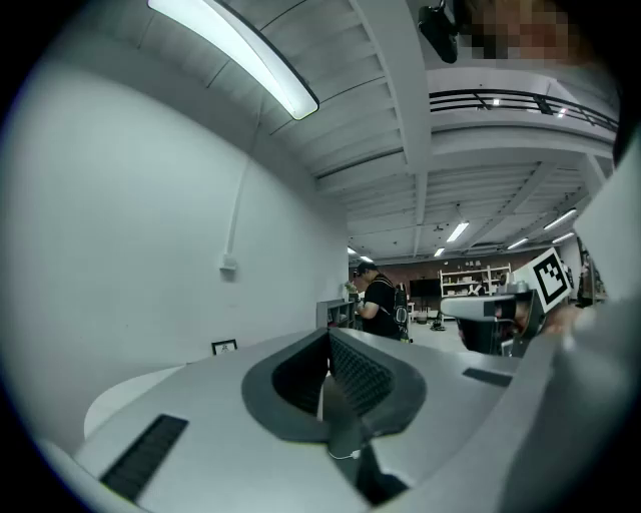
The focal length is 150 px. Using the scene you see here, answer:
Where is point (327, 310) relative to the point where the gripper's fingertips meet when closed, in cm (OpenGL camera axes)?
(4.5, -51.6, -143.3)

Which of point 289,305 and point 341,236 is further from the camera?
point 341,236

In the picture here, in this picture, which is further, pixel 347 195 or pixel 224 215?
pixel 347 195

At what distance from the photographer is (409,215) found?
2684 millimetres

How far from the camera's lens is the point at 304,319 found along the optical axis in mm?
1418

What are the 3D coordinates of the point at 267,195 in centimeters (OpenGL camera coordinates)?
(-44.4, 49.6, -115.9)

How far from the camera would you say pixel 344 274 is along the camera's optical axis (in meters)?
2.322

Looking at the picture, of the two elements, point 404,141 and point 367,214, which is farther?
point 367,214

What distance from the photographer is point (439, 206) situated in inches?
88.42

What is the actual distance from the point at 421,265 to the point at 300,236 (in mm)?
4339

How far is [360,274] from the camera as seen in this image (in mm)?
1721

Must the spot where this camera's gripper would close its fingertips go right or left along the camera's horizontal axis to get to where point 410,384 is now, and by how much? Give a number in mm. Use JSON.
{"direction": "right", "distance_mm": 24}

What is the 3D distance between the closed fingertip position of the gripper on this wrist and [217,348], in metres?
0.966

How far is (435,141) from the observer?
42.06 inches

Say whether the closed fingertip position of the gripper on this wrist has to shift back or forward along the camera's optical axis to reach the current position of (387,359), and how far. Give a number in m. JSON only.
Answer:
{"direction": "back", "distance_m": 0.052}

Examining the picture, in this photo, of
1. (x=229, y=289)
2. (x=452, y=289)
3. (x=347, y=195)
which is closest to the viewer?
(x=229, y=289)

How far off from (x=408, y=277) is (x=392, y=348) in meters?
5.120

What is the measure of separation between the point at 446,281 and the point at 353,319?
12.648 feet

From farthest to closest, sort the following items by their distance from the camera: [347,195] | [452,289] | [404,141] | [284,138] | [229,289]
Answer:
[452,289] > [347,195] > [284,138] > [404,141] > [229,289]

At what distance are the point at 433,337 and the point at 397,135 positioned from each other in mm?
4324

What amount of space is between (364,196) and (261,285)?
2025 millimetres

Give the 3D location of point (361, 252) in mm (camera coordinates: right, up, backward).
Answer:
(1134, 91, -4316)

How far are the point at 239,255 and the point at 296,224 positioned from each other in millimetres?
682

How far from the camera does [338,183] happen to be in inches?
68.28

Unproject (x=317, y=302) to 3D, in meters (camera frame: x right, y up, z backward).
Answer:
(-0.044, -0.511, -1.637)

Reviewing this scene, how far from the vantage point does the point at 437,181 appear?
171.0 cm

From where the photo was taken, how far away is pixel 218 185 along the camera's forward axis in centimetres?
80.6
